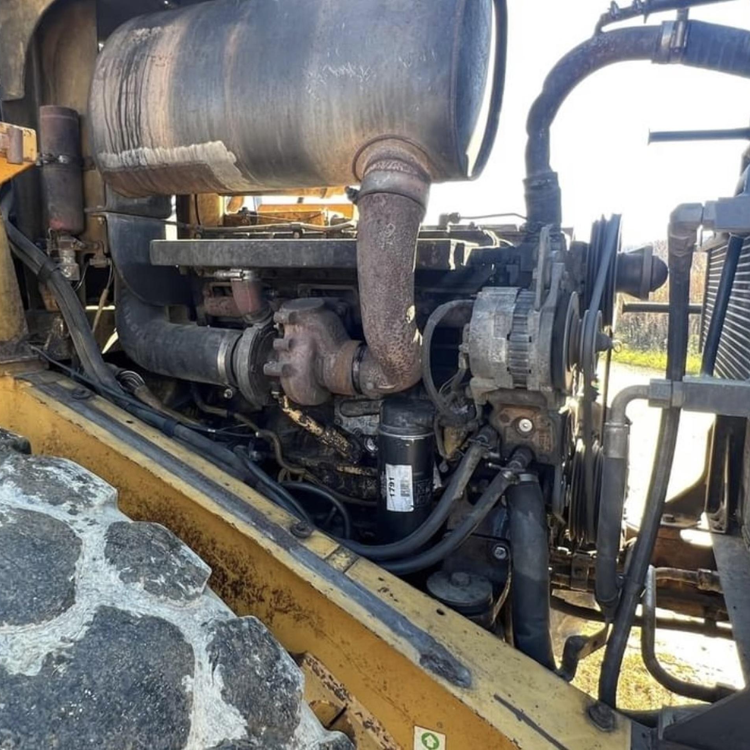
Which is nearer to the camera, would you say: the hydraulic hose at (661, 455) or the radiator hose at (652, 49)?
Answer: The hydraulic hose
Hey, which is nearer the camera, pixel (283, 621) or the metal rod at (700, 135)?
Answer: Pixel (283, 621)
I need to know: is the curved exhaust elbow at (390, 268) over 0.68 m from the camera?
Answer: Yep
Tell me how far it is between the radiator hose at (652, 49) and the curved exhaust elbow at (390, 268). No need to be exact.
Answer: 0.9 m
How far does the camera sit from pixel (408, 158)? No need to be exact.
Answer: 1.4 m
